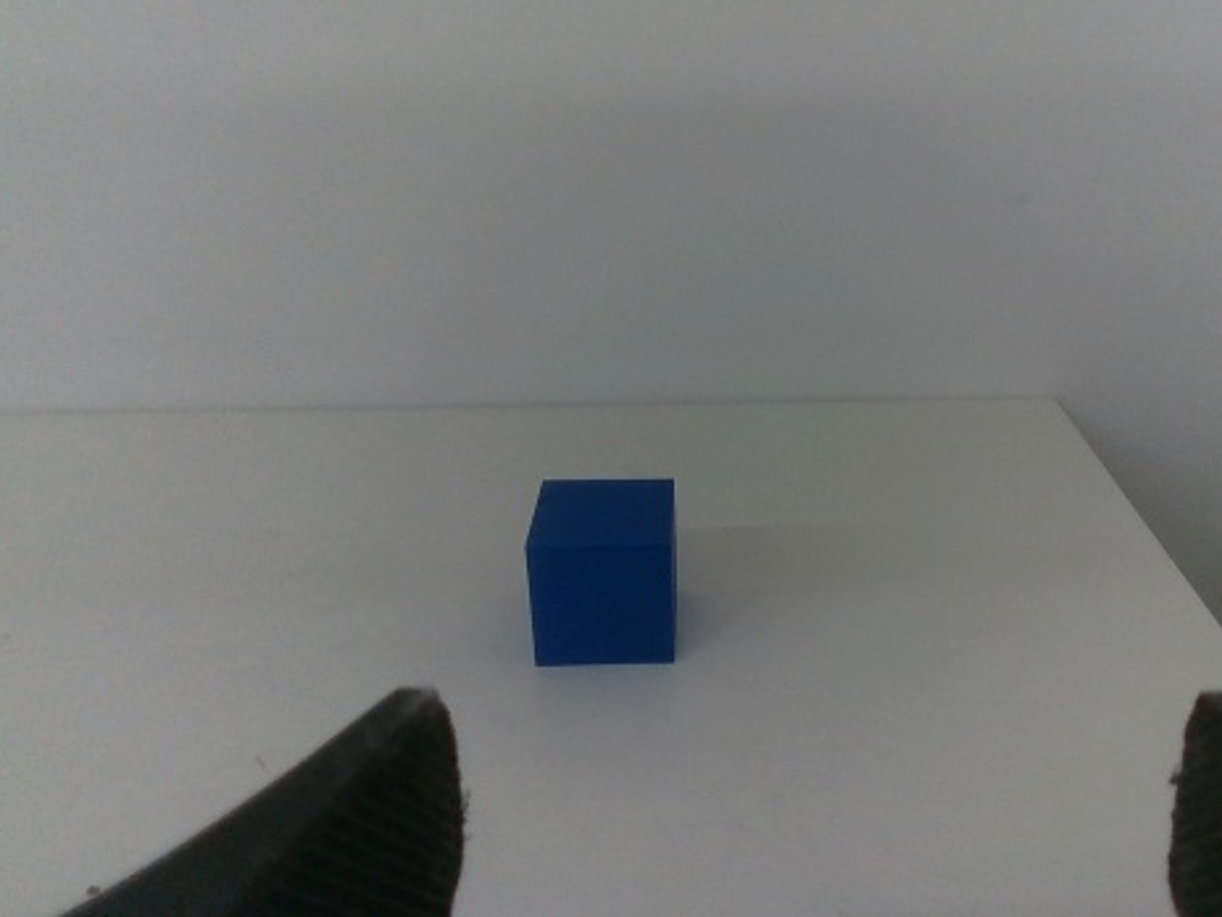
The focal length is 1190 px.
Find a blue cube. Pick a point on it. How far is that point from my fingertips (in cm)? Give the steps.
Where the fingertips would meet: at (817, 778), depth ≈ 11.9 cm
Blue cube: at (599, 538), depth ≈ 40.7 cm
Ahead = object depth - fingertip depth = 40.7 - 11.9 = 28.8 cm
Right of the fingertips ≈ -5.7 cm
Down from the fingertips ≈ -0.4 cm
Distance = sqrt(ahead^2 + right^2 + down^2) = sqrt(28.8^2 + (-5.7)^2 + (-0.4)^2) = 29.4 cm
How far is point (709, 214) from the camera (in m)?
0.618
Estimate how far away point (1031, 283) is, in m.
0.641
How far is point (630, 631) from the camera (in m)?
0.418
